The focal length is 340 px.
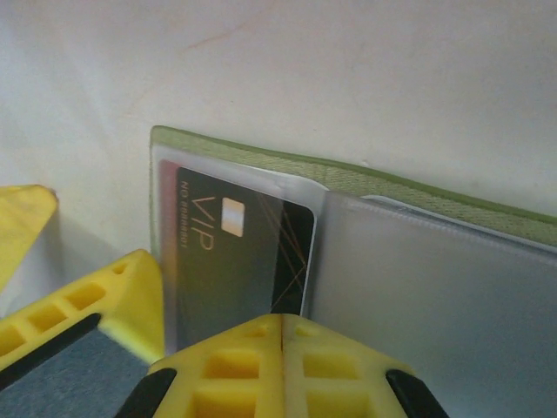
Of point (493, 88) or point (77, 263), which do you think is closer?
point (493, 88)

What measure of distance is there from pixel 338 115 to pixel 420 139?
0.02 m

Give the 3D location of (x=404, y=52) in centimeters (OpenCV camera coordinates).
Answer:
(2.9, -3.6, 7.8)

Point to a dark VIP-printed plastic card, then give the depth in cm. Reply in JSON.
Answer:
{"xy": [235, 252], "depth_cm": 11.8}

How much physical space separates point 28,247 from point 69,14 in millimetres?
122

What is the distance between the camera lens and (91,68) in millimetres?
143

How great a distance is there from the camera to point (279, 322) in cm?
8.4

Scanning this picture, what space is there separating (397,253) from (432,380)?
3.7 cm

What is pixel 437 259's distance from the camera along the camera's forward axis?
3.33 inches

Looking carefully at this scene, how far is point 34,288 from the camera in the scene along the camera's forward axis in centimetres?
24.2

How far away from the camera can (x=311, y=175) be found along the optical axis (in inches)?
3.81

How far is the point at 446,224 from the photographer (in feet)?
0.27

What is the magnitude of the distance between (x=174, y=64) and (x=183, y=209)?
2.02 inches

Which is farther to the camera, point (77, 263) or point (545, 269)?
point (77, 263)

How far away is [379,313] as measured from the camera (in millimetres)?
96

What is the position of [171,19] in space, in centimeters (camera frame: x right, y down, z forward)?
(-3.5, -6.3, 11.3)

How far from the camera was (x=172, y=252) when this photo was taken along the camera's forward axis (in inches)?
5.47

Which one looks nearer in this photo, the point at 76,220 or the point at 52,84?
the point at 52,84
